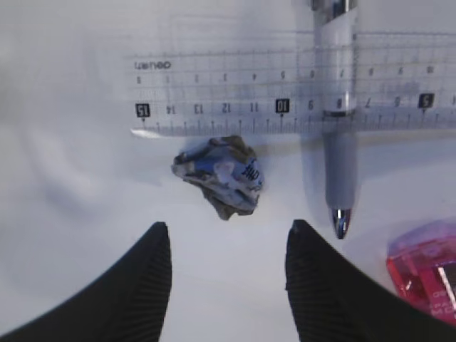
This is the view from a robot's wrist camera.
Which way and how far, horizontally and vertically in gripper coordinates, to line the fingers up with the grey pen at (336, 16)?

Go 3.8 centimeters right and 6.8 centimeters up.

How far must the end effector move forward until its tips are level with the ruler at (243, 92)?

2.8 centimeters or so.

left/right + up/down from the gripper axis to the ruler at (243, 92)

The gripper should go 0.7 centimeters right and 4.2 centimeters up.

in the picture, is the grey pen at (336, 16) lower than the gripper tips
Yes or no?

No.

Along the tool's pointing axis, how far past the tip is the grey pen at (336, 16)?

2.6 centimeters forward.

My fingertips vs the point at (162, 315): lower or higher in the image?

In the image, the fingertips appear higher than the point at (162, 315).

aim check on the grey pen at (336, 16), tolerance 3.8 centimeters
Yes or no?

no

